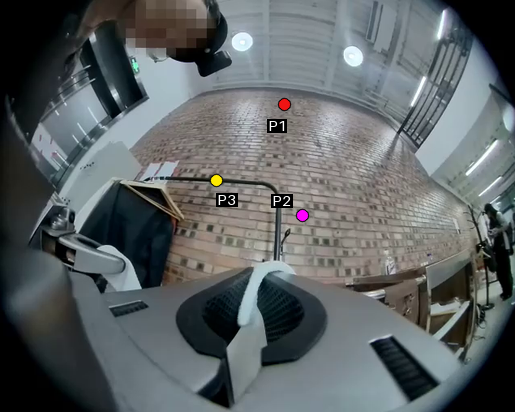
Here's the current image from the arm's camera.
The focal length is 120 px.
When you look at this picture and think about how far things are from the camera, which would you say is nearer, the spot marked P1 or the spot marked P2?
It looks like the spot marked P2 is nearer.
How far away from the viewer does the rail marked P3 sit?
I'd estimate 0.684m.
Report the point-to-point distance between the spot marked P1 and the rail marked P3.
Somewhere around 2.126m.
